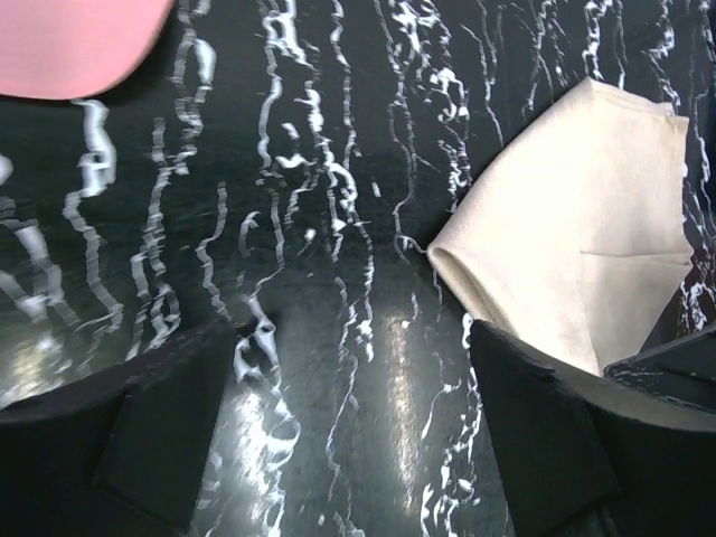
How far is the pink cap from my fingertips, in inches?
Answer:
approximately 7.8 inches
